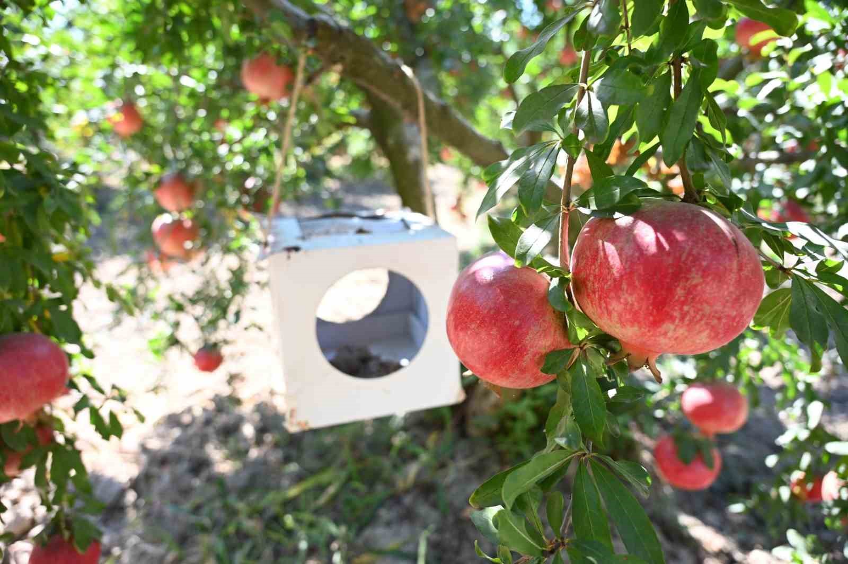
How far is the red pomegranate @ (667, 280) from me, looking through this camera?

approx. 394 mm

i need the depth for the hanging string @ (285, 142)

approx. 775 mm

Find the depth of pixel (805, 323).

approx. 437 mm

